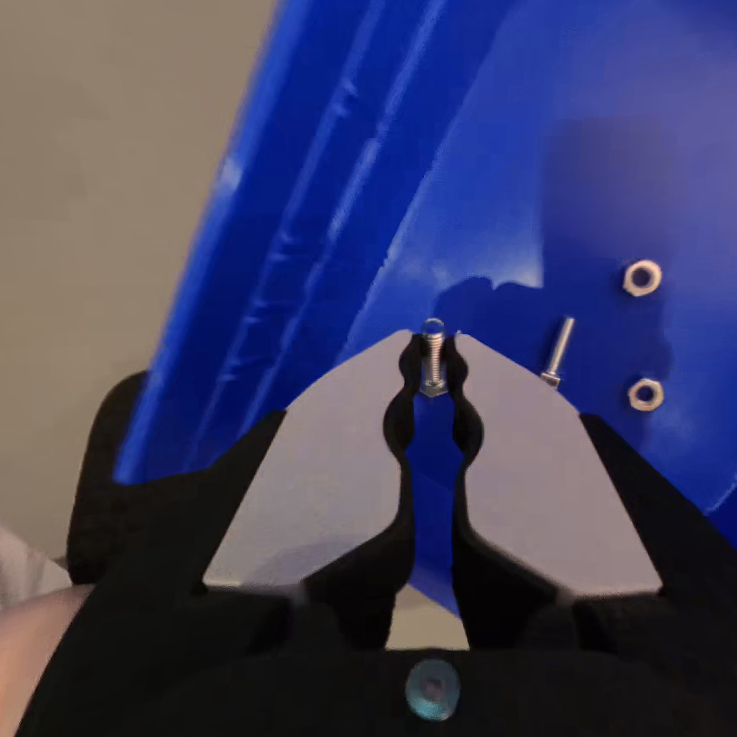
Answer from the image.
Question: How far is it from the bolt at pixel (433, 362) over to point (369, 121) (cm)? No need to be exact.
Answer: 8

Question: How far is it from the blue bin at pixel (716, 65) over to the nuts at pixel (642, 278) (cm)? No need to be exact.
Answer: 8

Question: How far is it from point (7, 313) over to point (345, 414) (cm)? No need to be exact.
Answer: 31

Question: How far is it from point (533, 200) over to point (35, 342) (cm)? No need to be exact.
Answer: 31

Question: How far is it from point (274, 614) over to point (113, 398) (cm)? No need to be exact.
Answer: 25

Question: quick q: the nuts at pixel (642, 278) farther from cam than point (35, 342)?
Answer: No.

